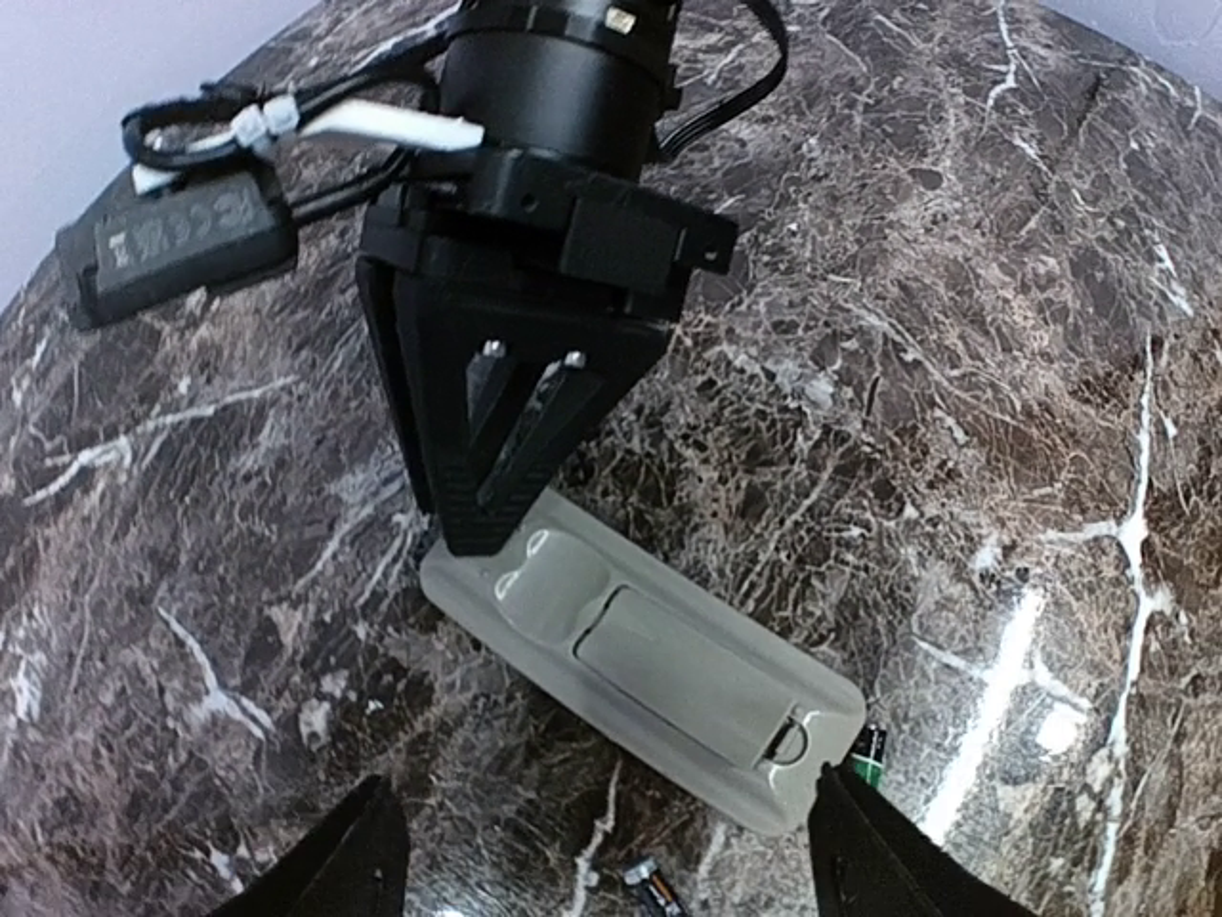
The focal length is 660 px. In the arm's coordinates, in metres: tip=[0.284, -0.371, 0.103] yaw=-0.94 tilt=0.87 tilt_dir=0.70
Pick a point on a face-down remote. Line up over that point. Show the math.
Face-down remote: pixel (642, 658)
Where the gripper would land: (636, 783)
Error right in the image ≈ 0.004 m
Error up in the image ≈ 0.034 m
Image right, in the arm's axes = (cos(yaw), sin(yaw)) = (cos(-0.94), sin(-0.94)) = (0.590, -0.808)
Image up, in the arm's axes = (-sin(yaw), cos(yaw)) = (0.808, 0.590)
Move = error right · image right + error up · image up = 0.004 · (0.590, -0.808) + 0.034 · (0.808, 0.590) = (0.030, 0.017) m
Target = tip + move = (0.284, -0.371) + (0.030, 0.017) = (0.314, -0.354) m
Distance to move = √(0.030² + 0.017²) = 0.034 m
Lined up already (within 0.02 m)? 0.034 ≥ 0.02, so no
